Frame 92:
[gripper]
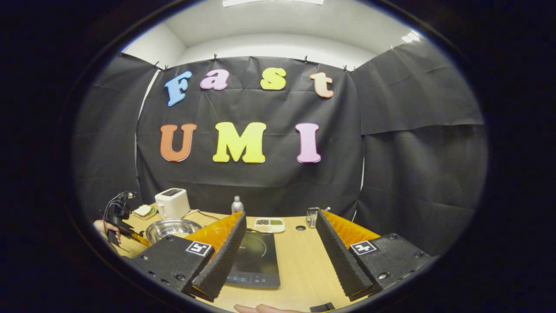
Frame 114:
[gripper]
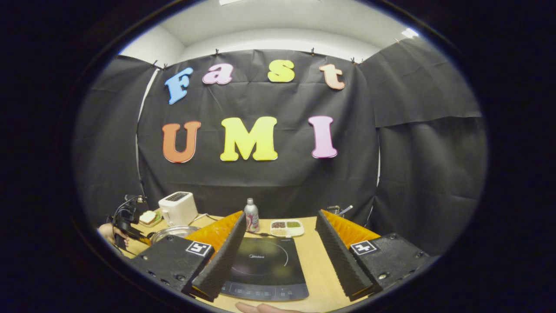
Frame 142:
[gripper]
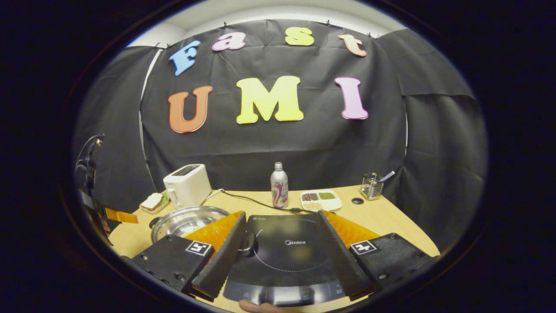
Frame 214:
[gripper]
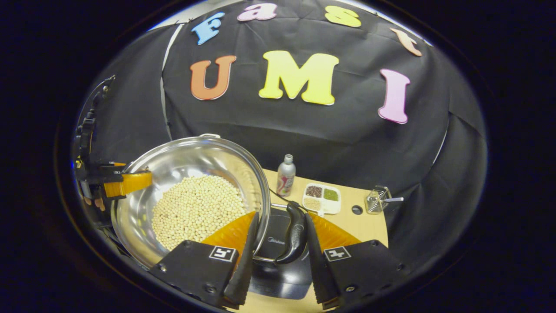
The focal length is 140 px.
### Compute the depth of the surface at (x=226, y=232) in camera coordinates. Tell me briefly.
Roughly 94 mm from the viewpoint.

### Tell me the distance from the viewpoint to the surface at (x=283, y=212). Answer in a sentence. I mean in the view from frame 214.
Its depth is about 435 mm.

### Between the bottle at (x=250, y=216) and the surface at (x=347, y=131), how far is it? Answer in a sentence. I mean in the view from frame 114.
They're about 822 mm apart.

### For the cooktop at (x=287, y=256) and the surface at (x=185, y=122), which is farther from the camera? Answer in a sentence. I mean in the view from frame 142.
The surface at (x=185, y=122), it's more distant.

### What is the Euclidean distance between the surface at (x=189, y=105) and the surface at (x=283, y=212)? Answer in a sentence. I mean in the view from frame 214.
I get 811 mm.

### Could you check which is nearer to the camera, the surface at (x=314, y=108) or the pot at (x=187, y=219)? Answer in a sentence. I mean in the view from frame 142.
The pot at (x=187, y=219) is the nearer one.

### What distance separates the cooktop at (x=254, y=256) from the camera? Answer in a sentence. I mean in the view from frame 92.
Its depth is about 365 mm.

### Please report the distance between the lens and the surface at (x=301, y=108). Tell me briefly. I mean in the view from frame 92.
Estimated at 931 mm.

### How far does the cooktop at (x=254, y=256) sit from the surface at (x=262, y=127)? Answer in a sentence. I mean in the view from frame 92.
I get 841 mm.

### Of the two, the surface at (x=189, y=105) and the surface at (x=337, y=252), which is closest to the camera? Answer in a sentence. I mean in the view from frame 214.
The surface at (x=337, y=252) is nearer.

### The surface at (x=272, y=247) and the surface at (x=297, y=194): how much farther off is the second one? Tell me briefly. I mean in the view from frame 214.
254 mm, approximately.

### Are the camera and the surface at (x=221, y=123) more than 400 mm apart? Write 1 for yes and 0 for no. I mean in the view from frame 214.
1

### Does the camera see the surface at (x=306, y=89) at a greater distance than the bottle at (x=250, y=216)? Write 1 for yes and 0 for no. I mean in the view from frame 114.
1

